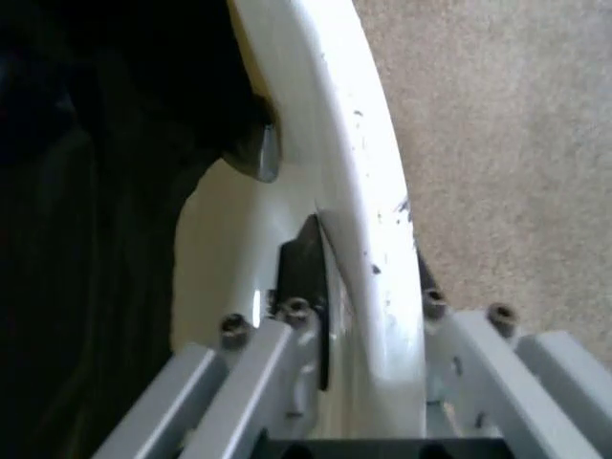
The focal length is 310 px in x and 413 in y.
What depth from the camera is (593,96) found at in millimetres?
330

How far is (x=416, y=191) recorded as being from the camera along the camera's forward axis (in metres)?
0.33

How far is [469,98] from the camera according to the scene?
0.34 m

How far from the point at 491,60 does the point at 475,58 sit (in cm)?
1.7

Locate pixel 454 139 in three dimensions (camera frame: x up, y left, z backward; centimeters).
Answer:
(7.5, -16.4, -33.5)

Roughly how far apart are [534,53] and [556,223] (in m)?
0.14

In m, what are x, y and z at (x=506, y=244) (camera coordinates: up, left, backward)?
(-0.010, -0.216, -0.329)

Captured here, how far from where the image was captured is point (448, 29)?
339mm

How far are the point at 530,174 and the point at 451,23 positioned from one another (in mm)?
149

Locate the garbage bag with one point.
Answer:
(85, 192)

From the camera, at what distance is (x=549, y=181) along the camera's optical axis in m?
0.33

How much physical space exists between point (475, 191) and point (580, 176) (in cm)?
11.1

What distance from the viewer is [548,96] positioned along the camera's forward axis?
0.33 meters

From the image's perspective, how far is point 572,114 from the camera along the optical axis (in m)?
0.33

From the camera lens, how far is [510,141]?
1.092 ft
